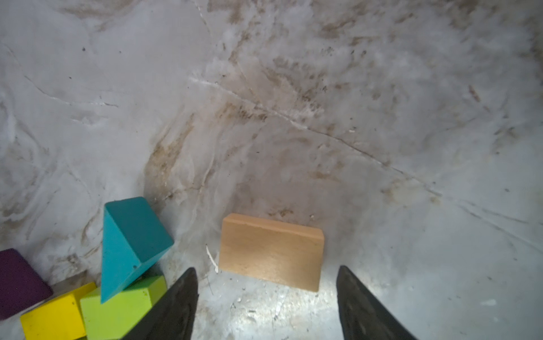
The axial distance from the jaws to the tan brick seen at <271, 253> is 0.014 meters.
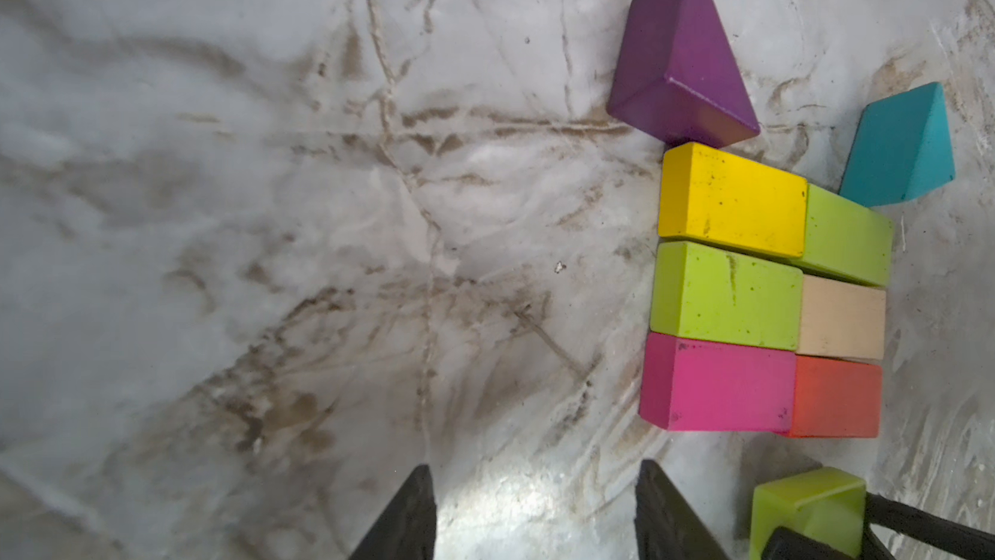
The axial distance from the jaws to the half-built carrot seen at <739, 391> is 0.044 meters.
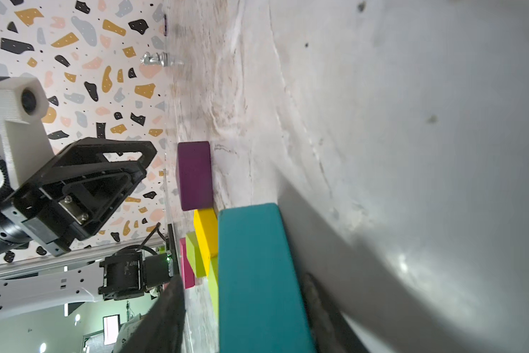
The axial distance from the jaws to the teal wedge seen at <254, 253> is 0.006 meters.
